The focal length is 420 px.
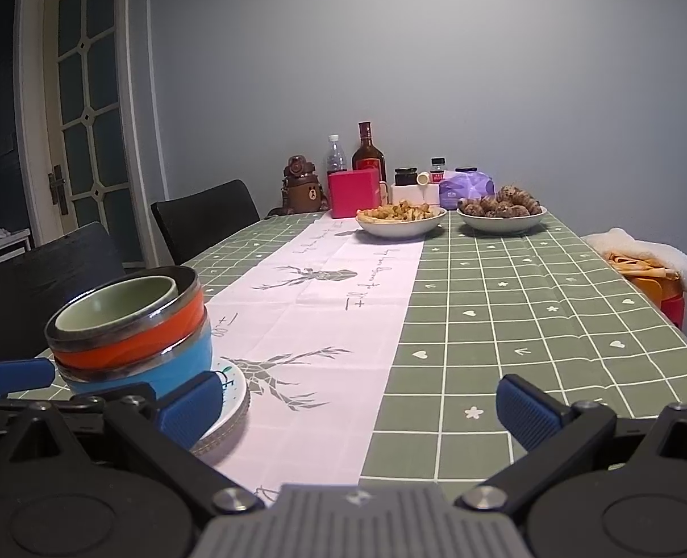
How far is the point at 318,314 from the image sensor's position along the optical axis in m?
0.513

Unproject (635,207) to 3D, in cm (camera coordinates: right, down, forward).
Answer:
(93.5, -23.0, 112.1)

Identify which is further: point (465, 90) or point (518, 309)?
point (465, 90)

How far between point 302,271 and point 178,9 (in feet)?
3.985

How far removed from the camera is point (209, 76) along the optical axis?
128.1 cm

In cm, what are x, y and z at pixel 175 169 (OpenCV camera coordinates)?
(-60.6, -39.1, 141.9)

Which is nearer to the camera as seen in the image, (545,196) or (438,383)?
(438,383)

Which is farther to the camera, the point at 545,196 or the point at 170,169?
the point at 170,169

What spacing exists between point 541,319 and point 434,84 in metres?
0.958

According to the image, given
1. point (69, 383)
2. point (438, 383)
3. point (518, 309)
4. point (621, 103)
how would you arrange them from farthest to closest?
point (621, 103), point (518, 309), point (438, 383), point (69, 383)

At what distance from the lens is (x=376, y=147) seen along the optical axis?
1.244m

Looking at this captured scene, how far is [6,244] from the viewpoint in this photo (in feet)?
5.065

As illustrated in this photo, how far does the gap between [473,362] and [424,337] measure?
7.2cm

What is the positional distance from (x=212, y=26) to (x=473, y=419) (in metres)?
1.446

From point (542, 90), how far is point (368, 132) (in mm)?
549

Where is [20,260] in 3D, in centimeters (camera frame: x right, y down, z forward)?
(-55.0, -2.9, 57.0)

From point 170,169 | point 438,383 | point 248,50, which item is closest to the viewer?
point 438,383

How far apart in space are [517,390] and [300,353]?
0.327 m

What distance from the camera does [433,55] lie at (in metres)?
1.120

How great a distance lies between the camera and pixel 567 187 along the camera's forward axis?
115.7cm

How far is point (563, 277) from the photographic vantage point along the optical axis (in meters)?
0.522

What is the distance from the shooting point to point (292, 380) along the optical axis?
1.208ft

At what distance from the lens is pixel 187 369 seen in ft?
0.852
